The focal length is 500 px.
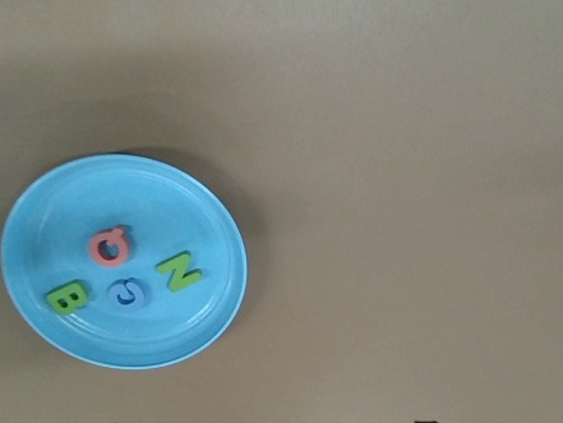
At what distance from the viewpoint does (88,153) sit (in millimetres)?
407

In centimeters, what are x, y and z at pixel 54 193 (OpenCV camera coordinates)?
(-18.2, -1.4, 40.3)

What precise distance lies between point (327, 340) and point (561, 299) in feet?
0.81

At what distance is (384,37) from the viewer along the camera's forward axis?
396 millimetres

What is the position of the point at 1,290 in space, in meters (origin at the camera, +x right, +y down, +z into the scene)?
(-0.247, 0.070, 0.439)

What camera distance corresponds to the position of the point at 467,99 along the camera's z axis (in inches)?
16.40

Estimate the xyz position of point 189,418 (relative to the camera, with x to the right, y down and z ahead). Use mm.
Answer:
(-96, 215, 501)

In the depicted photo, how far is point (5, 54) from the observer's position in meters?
0.38

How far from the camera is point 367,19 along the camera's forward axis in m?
0.39

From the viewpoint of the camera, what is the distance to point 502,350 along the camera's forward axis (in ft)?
1.66

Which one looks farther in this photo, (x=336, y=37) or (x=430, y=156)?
(x=430, y=156)

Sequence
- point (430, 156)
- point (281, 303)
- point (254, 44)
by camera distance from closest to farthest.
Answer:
point (254, 44)
point (430, 156)
point (281, 303)

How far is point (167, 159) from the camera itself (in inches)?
16.28

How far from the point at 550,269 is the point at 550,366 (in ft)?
0.40

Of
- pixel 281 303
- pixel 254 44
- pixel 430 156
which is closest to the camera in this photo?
pixel 254 44

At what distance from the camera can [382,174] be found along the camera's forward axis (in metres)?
0.43

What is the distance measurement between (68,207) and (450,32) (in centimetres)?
34.0

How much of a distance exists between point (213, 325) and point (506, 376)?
0.33m

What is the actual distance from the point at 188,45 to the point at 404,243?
25.0 centimetres

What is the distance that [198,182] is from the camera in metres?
0.39

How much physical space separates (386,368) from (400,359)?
0.02 metres

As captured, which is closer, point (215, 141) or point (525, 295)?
point (215, 141)

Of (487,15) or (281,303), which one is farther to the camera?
(281,303)
